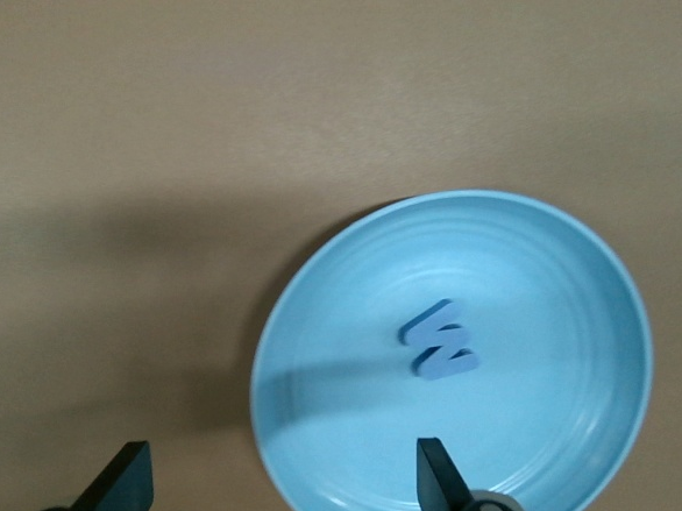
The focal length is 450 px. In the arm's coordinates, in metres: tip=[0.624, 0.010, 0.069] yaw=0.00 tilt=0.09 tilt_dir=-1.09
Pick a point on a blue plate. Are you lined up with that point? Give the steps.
Blue plate: pixel (538, 425)
Spot straight below the gripper: (285, 378)
Error right in the picture ~ 0.137 m
Error up in the picture ~ -0.036 m
Picture right, in the arm's axes = (cos(yaw), sin(yaw)) = (cos(0.00), sin(0.00)) = (1.000, 0.000)
Picture up, in the arm's axes = (-sin(yaw), cos(yaw)) = (0.000, 1.000)
Move = error right * picture right + error up * picture up = 0.137 * (1.000, 0.000) + (-0.036) * (0.000, 1.000) = (0.137, -0.036) m
Target = tip + move = (0.624, 0.010) + (0.137, -0.036) = (0.761, -0.026) m
Distance to move = sqrt(0.137**2 + (-0.036)**2) = 0.142 m
Lined up (within 0.02 m)? 0.142 >= 0.02, so no
